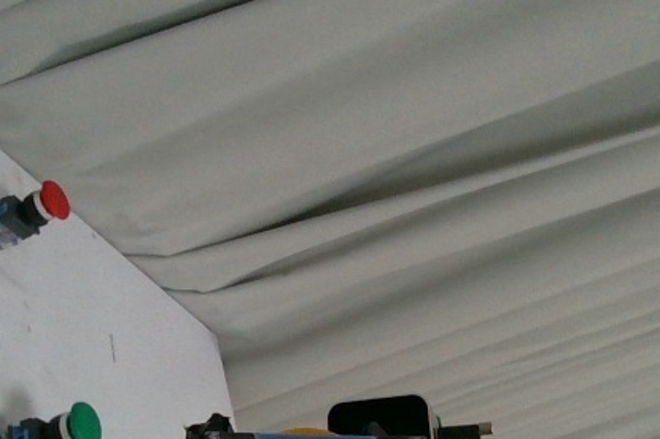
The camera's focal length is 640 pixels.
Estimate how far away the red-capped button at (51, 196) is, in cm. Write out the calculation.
True span ≈ 3.4 cm
Opposite edges: (41, 186), (69, 214)
Span in the image = √((69 − 41)² + (214 − 186)²) = 40 px
Distance from the camera = focal length × true span / span in the image = 640 × 3.4 / 40 = 54.4 cm
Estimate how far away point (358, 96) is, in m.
0.643
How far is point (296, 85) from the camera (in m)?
0.616
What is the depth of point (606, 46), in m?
0.650
